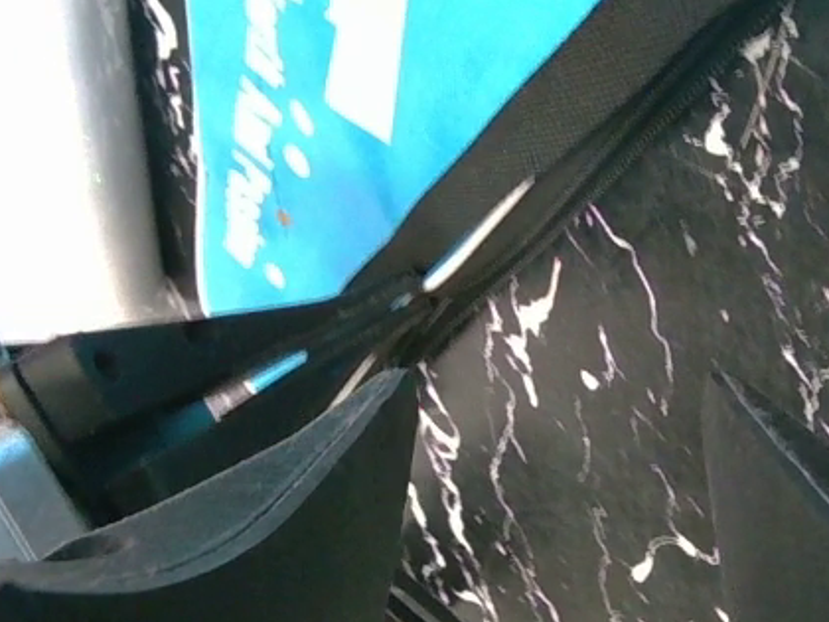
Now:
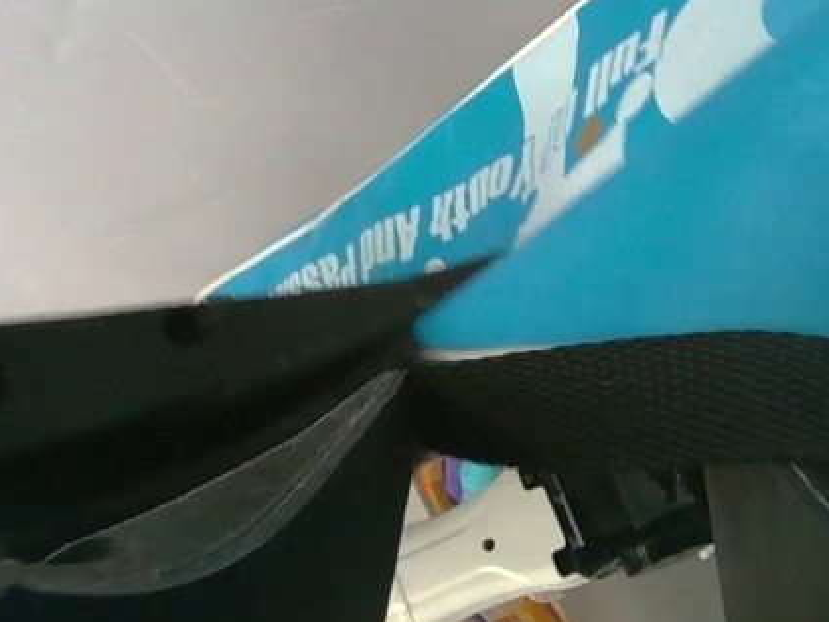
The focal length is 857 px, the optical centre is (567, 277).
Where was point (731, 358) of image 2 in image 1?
moved
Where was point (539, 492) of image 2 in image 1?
out of view
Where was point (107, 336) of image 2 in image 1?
moved
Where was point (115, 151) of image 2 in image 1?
out of view
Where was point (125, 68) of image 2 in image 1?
out of view
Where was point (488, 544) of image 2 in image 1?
out of view
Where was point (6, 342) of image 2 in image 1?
moved
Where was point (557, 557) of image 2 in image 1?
out of view
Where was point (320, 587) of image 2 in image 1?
on the gripper
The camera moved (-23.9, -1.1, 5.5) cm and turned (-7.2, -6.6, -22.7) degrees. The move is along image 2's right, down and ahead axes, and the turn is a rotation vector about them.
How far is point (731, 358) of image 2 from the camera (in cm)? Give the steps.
Same point in image 1: it moved, so can't triangulate
Depth by eye ≈ 11.6 cm
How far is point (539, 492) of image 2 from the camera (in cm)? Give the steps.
Same point in image 1: out of view, so can't triangulate
Depth by eye ≈ 43.4 cm
